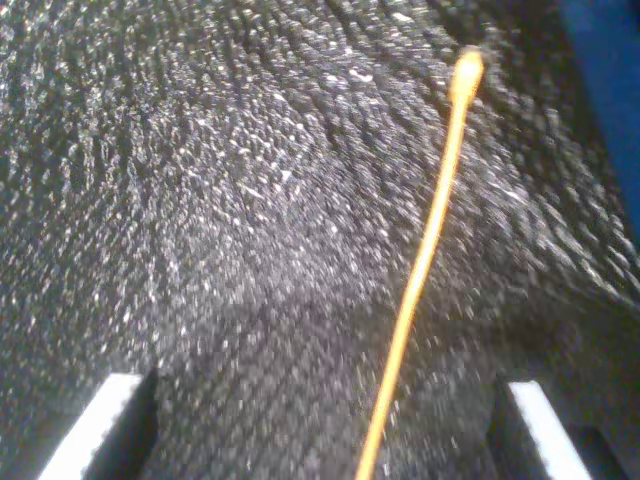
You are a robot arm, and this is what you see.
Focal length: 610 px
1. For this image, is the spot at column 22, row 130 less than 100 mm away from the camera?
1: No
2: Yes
1
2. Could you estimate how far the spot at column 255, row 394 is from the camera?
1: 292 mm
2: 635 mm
1
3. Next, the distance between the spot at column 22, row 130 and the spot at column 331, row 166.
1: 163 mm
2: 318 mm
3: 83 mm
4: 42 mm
1
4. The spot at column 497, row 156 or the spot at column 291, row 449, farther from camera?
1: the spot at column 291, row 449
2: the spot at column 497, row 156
2
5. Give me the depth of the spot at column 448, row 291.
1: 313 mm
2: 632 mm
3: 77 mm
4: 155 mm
1
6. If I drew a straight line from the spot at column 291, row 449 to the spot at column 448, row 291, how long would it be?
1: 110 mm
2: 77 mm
1
